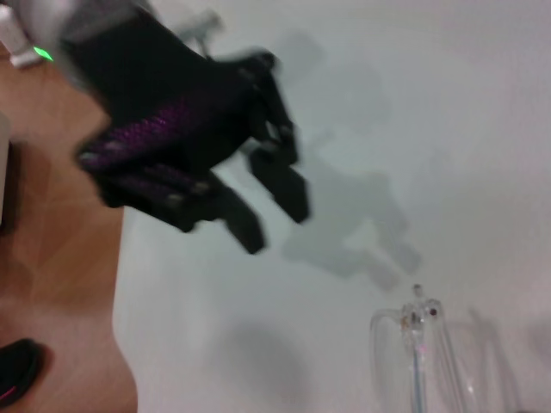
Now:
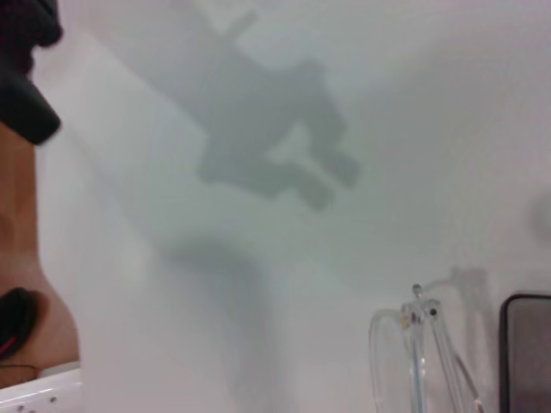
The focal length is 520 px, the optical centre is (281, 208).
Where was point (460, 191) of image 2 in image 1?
[478, 314]
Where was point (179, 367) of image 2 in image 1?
out of view
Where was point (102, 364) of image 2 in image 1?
out of view
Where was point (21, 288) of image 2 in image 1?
[31, 340]
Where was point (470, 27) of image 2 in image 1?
[495, 179]
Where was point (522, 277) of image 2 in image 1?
[525, 396]
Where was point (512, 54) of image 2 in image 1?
[528, 206]
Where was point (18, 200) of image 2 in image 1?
[44, 252]
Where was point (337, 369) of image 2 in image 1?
out of view
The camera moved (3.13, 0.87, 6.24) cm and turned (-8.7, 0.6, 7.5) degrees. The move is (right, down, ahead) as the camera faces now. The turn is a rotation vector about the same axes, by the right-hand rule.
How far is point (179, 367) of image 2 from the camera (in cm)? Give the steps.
Same point in image 1: out of view, so can't triangulate
Depth by eye ≈ 28.0 cm
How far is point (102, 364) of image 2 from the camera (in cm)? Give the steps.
Same point in image 1: out of view, so can't triangulate
Depth by eye ≈ 28.8 cm
